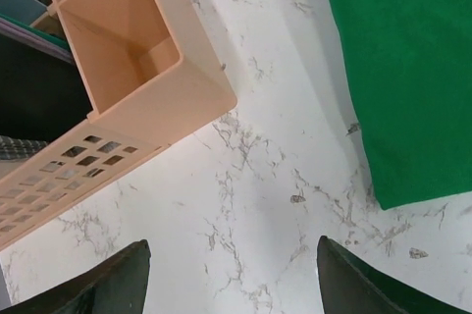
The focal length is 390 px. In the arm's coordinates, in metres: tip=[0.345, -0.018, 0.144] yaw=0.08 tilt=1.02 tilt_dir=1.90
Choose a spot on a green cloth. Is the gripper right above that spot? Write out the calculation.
Green cloth: at (443, 42)
Going straight down, the gripper lands at: (303, 243)
Gap right in the image ≈ 0.092 m
Gap up in the image ≈ 0.121 m
Image right, in the arm's axes = (cos(yaw), sin(yaw)) = (cos(0.08), sin(0.08)) = (0.997, 0.080)
Image up, in the arm's axes = (-sin(yaw), cos(yaw)) = (-0.080, 0.997)
Move = gap right × image right + gap up × image up = 0.092 × (0.997, 0.080) + 0.121 × (-0.080, 0.997) = (0.082, 0.128) m
Target = tip + move = (0.345, -0.018) + (0.082, 0.128) = (0.427, 0.110) m
Distance to move = √(0.082² + 0.128²) = 0.152 m
Lined up (within 0.02 m)? 0.152 ≥ 0.02, so no
